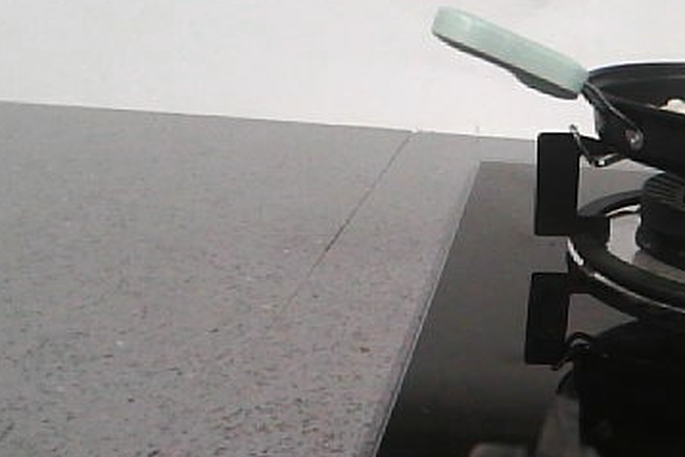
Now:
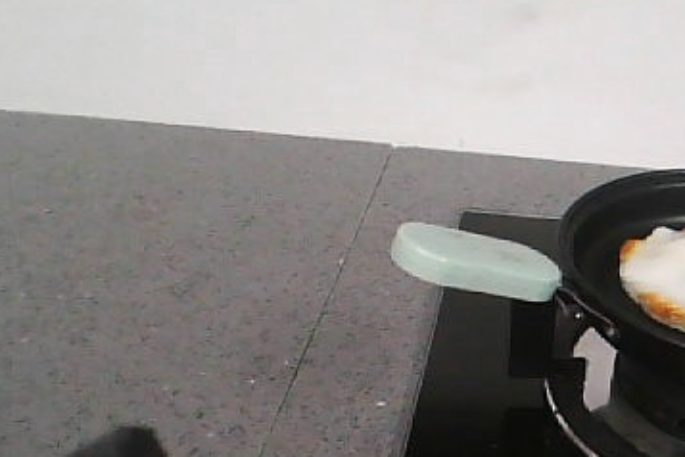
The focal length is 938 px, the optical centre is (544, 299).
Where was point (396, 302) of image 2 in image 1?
[421, 214]
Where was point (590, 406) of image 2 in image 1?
[615, 254]
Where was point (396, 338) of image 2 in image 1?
[422, 233]
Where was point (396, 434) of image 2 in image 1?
[427, 285]
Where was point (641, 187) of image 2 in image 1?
[655, 75]
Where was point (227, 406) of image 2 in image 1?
[262, 267]
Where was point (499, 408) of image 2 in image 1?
[526, 269]
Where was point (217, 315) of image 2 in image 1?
[250, 218]
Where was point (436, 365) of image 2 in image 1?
[463, 246]
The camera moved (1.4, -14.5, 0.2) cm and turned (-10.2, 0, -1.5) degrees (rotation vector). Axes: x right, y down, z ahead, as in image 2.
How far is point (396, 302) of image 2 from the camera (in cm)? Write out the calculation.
In image 1: (421, 214)
Lens distortion: small
Corrected for the turn = (421, 214) rotated by (10.2, 0, 1.5) degrees = (421, 38)
Shift in y = 38 − 302 = -264 px
Pixels from centre = 38 − 299 = -261 px
Depth = (focal length × move down − pixels from centre × move ahead) ÷ shift = (938 × (-14.5) − (-261) × 0.2) ÷ (-264) = (-13601 − (-52.2)) ÷ (-264) = -13548.8 ÷ (-264) = 51.3 cm
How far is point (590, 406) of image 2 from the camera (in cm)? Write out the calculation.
In image 1: (615, 254)
Lens distortion: small
Corrected for the turn = (615, 254) rotated by (10.2, 0, 1.5) degrees = (620, 85)
Shift in y = 85 − 406 = -321 px
Pixels from centre = 85 − 299 = -214 px
Depth = (focal length × move down − pixels from centre × move ahead) ÷ shift = (938 × (-14.5) − (-214) × 0.2) ÷ (-321) = (-13601 − (-42.8)) ÷ (-321) = -13558.2 ÷ (-321) = 42.2 cm
